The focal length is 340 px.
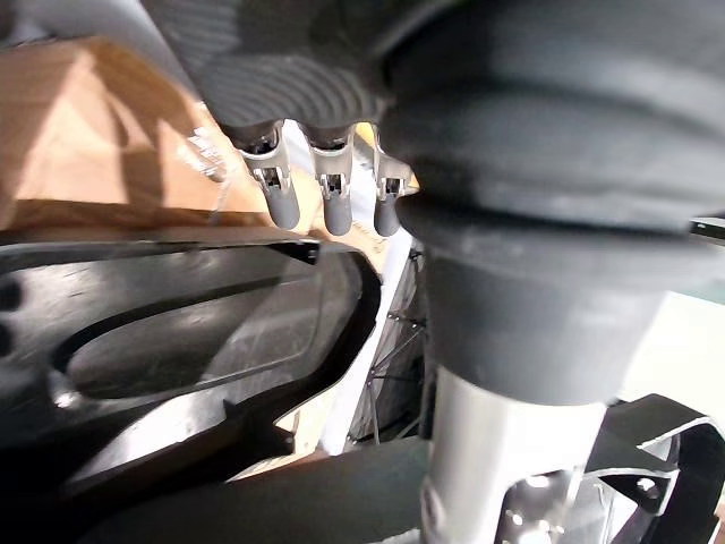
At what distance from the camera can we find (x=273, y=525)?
0.419 ft

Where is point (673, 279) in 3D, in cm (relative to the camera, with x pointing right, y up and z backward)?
(4.4, 0.1, -5.0)

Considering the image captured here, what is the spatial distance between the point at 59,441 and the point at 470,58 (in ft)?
0.718

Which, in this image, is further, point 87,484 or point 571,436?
point 87,484

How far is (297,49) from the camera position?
0.215 feet

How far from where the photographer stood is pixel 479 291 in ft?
0.185

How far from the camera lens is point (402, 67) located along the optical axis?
58 millimetres

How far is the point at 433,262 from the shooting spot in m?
0.062

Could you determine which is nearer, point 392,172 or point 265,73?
point 265,73

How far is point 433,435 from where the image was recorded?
79mm

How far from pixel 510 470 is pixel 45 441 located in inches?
7.79

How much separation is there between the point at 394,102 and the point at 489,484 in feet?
0.244

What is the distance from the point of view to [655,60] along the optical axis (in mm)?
41

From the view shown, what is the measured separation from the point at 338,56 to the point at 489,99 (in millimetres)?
34

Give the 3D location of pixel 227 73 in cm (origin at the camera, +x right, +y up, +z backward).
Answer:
(-3.3, 4.7, -7.7)

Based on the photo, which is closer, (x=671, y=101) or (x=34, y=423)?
(x=671, y=101)

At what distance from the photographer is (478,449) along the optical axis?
6.6 cm
